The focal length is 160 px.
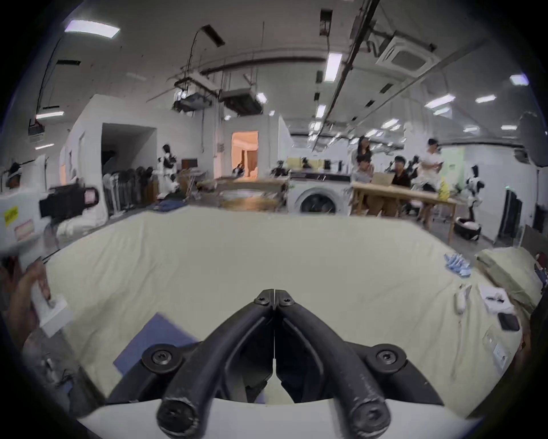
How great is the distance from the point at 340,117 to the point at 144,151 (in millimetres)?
8868

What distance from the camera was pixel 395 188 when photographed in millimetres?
1548

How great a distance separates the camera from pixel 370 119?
643.6cm

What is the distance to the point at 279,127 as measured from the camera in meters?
5.852

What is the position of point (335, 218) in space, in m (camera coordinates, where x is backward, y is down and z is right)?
(-0.959, -0.007, 0.383)

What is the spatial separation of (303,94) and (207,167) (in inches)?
236.04

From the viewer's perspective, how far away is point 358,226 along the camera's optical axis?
0.812 m

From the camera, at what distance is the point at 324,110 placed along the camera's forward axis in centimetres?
610.3

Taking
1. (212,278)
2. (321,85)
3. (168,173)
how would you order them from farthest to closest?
(321,85), (168,173), (212,278)

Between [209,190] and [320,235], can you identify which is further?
[209,190]

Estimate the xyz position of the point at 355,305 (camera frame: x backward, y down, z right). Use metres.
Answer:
(-0.306, 0.195, 0.185)

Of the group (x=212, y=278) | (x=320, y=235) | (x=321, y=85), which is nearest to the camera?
(x=212, y=278)

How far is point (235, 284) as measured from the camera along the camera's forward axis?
0.385 metres

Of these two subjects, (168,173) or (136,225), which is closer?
(136,225)

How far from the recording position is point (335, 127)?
720.4cm

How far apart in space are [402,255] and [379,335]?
41.9 cm

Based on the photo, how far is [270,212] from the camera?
1.062 metres

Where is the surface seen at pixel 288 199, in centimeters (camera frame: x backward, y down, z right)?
(-151.4, -18.8, 13.7)

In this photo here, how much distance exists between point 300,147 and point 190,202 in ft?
19.931

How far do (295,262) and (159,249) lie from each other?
0.500 meters

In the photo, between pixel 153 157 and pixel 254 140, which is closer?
pixel 153 157

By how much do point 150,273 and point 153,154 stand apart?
5.287 m

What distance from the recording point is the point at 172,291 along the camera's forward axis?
32.7 centimetres
